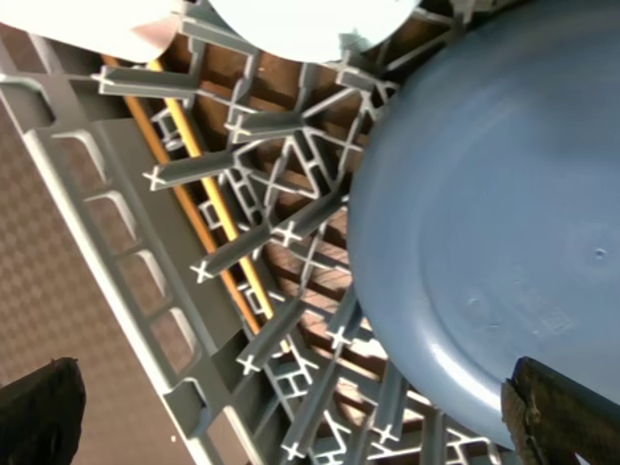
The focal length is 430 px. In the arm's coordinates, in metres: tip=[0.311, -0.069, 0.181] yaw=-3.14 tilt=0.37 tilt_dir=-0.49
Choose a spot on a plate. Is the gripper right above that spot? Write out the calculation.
Plate: at (558, 226)
Where the gripper would land: (364, 261)
Error right in the picture ≈ 0.069 m
Error up in the picture ≈ 0.024 m
Picture right, in the arm's axes = (cos(yaw), sin(yaw)) = (cos(-3.14), sin(-3.14)) = (-1.000, -0.002)
Picture up, in the arm's axes = (-sin(yaw), cos(yaw)) = (0.002, -1.000)
Move = error right * picture right + error up * picture up = 0.069 * (-1.000, -0.002) + 0.024 * (0.002, -1.000) = (-0.069, -0.024) m
Goal = tip + move = (0.311, -0.069) + (-0.069, -0.024) = (0.242, -0.093) m
Length of the move = sqrt((-0.069)^2 + (-0.024)^2) = 0.073 m
Lined up (within 0.02 m)? 0.073 >= 0.02, so no
